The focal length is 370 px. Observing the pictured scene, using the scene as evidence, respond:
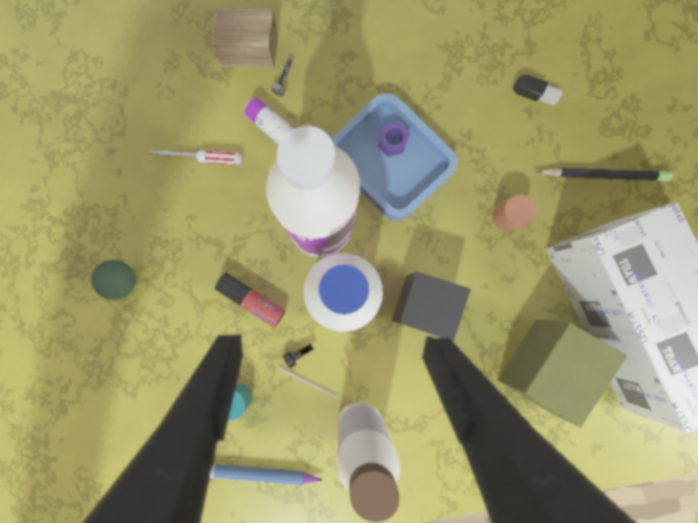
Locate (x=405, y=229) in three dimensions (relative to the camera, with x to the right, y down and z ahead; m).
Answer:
(0.051, -0.029, 0.375)

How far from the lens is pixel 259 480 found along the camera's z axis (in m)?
0.329

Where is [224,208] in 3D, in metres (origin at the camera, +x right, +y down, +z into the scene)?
(-0.130, -0.053, 0.370)

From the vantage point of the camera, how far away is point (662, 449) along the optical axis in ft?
1.184

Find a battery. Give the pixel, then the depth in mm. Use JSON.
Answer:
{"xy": [250, 299], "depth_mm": 340}

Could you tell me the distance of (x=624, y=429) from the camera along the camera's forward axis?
36.1cm

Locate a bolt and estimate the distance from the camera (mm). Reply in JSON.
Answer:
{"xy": [296, 356], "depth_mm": 345}

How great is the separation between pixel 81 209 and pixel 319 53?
0.972 ft

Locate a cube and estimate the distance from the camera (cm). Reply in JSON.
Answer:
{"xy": [431, 305], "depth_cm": 32.1}

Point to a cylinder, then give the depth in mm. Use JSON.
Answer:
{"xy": [241, 401], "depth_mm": 320}

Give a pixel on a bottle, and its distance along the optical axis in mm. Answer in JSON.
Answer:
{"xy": [343, 292], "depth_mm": 219}

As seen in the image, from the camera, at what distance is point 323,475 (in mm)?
344

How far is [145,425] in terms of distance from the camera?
34.1cm

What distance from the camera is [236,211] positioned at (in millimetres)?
370

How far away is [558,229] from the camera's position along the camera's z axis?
381mm

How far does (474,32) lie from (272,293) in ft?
1.063

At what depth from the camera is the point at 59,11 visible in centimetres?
38.9
